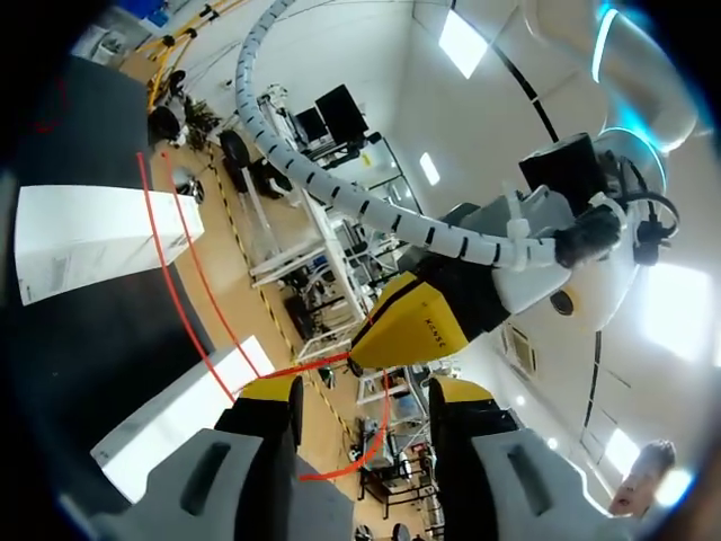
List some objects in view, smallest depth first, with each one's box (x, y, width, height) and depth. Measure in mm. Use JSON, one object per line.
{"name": "black office chair", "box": [219, 130, 31, 64], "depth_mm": 1206}
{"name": "green potted plant", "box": [184, 97, 37, 54], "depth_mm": 1530}
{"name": "white desk", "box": [243, 100, 123, 221], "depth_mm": 1694}
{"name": "black monitor", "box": [315, 85, 53, 59], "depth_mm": 1902}
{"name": "black monitor", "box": [296, 107, 32, 35], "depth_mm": 1983}
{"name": "white desk", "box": [356, 366, 73, 61], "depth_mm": 2587}

